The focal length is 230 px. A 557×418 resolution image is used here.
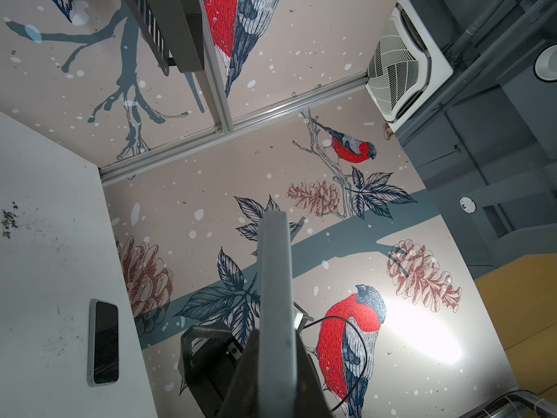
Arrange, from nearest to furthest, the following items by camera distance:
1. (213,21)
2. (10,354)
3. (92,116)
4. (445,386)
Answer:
1. (10,354)
2. (213,21)
3. (92,116)
4. (445,386)

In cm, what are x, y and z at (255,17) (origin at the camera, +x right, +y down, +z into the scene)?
(-5.2, -39.4, 50.8)

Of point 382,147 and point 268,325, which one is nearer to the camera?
point 268,325

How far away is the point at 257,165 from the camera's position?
2.546ft

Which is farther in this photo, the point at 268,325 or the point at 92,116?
the point at 92,116

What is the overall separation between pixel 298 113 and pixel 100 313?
0.767m

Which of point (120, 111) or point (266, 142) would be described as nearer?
point (120, 111)

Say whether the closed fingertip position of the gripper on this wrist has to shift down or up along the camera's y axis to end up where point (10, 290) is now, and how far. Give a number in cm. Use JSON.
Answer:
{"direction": "down", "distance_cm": 6.6}

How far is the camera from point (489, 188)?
6.358 ft

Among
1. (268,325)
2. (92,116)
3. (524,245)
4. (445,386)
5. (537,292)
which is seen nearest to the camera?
(268,325)

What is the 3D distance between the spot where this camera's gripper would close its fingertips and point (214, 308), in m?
0.656

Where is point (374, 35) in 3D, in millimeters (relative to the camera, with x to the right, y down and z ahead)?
(290, -494, 713)

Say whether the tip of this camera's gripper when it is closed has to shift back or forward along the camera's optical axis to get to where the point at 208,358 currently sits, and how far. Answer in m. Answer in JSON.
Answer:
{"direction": "forward", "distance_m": 0.176}

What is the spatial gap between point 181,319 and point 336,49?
2.858ft

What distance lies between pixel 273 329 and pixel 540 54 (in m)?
1.880

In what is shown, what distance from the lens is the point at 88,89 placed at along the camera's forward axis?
49.2 cm

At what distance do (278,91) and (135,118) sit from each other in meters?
0.426

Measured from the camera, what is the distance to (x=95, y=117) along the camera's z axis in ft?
1.833

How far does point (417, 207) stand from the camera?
2.454 feet

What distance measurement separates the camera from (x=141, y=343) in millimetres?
669

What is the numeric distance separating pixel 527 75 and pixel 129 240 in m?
2.368

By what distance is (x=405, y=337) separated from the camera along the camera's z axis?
2.265ft

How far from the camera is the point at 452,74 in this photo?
1.748 meters

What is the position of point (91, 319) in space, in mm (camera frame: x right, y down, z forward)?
(-384, 211, 475)

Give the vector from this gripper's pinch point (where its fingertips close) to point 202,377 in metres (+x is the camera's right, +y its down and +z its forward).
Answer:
(-0.081, 0.125, 0.166)

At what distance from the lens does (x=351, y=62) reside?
77.8 centimetres

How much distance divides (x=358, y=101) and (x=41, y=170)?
2.989 feet
